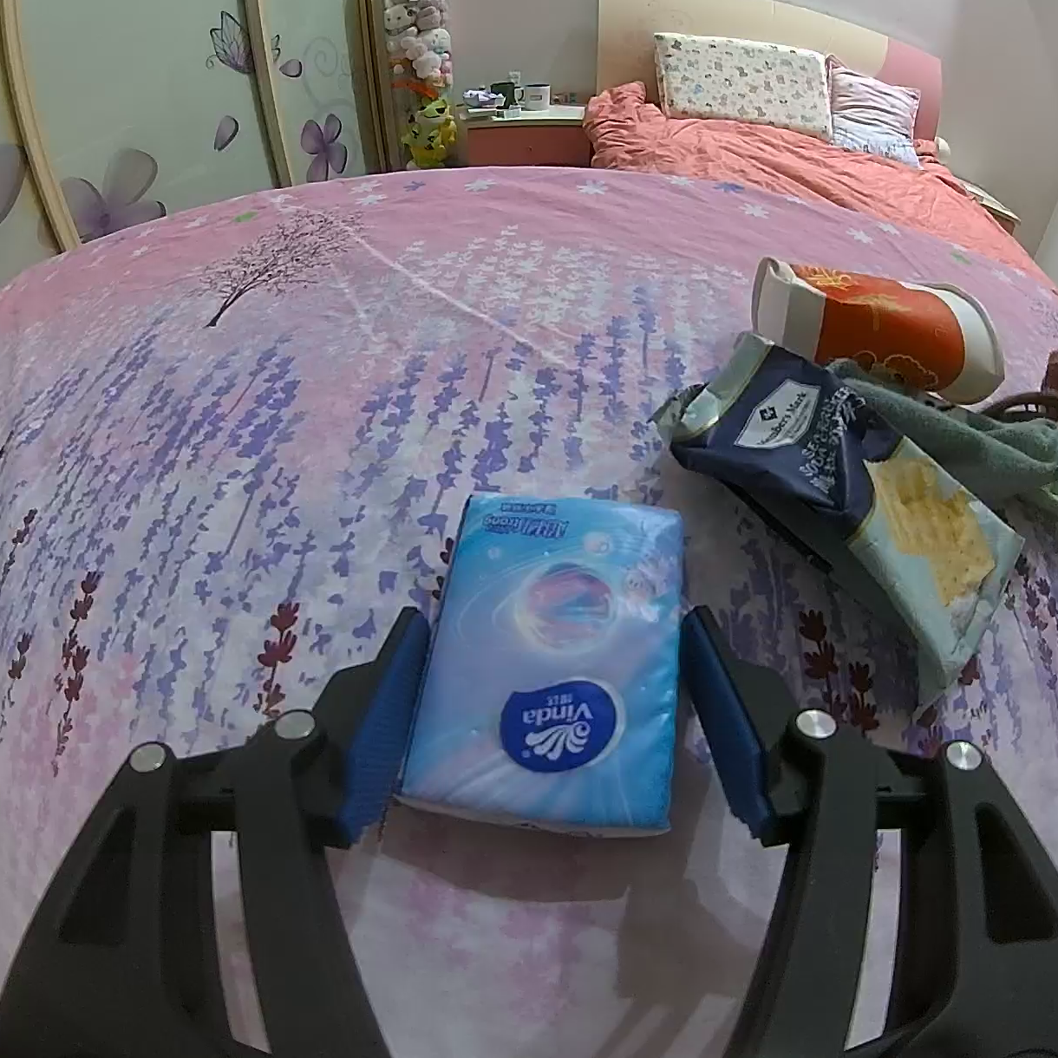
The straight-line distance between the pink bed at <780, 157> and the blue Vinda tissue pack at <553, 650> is 167.5 cm.
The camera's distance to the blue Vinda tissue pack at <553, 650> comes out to 9.8 cm.
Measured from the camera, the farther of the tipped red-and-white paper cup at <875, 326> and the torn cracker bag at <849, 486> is the tipped red-and-white paper cup.
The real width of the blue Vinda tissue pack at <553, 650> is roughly 4.9 cm.
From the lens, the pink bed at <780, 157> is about 124.5 cm away.
